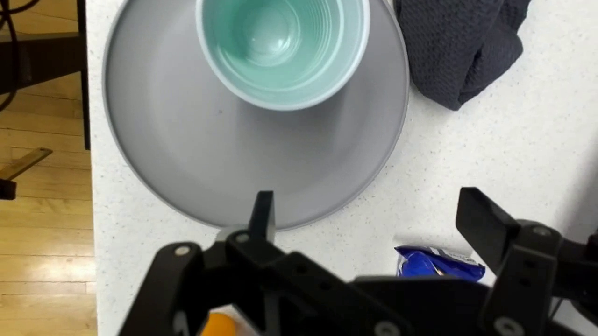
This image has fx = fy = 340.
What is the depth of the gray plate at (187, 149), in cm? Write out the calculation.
Actual size ~ 26.5 cm
Edge pixels: (108, 114), (404, 114)
Size in pixels = 404 - 108 = 296 px
Distance from the camera = focal length * actual size / size in pixels = 340 * 26.5 / 296 = 30.4 cm
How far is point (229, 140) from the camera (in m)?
0.32
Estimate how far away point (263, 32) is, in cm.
28.7
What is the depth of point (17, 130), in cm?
106.2
